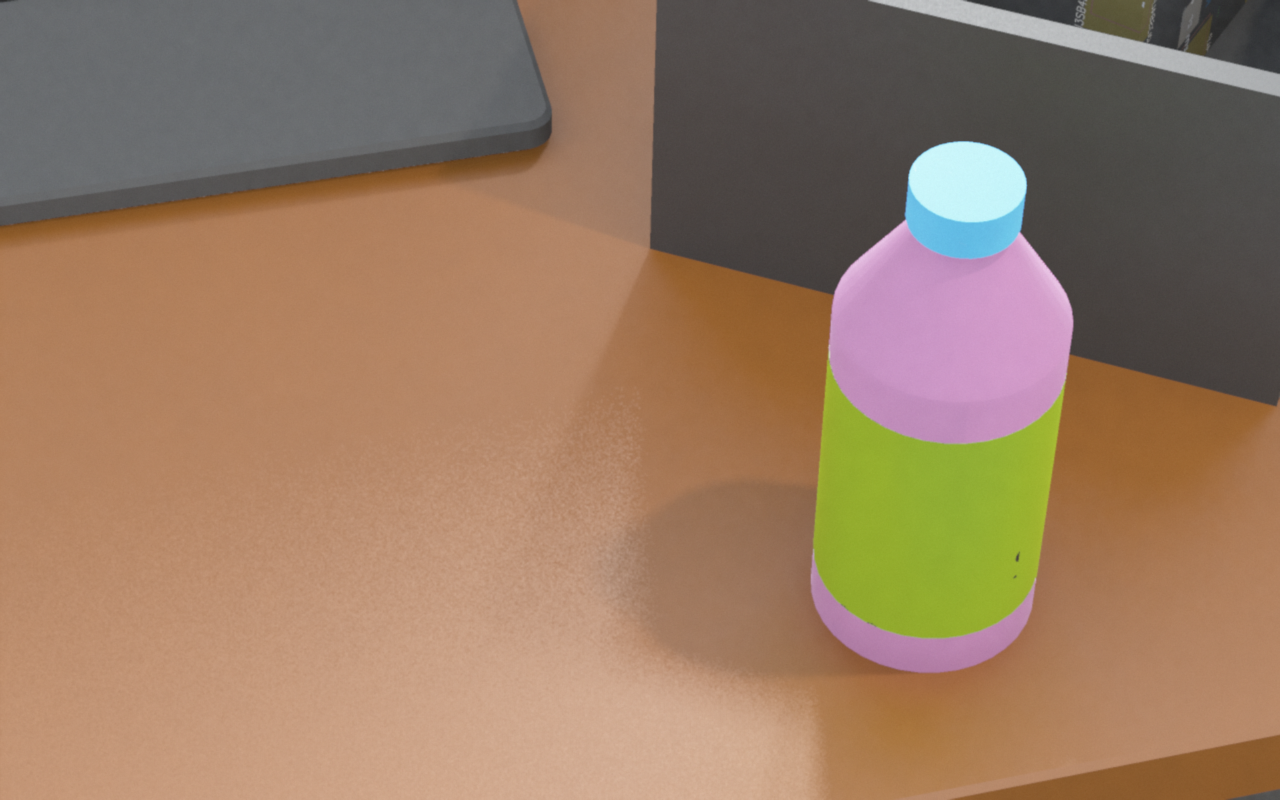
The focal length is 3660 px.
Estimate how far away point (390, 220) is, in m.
1.154
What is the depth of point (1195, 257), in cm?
107.4
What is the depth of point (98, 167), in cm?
115.1
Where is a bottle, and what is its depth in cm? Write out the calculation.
Position in the image: (940, 423)
Opposite edges: (825, 391), (1058, 422)
Size in the image = √((1058 - 825)² + (422 - 391)²) = 235 px
Real size ≈ 6.3 cm
Depth = focal length × real size / size in the image = 3660 × 6.3 / 235 = 98.1 cm
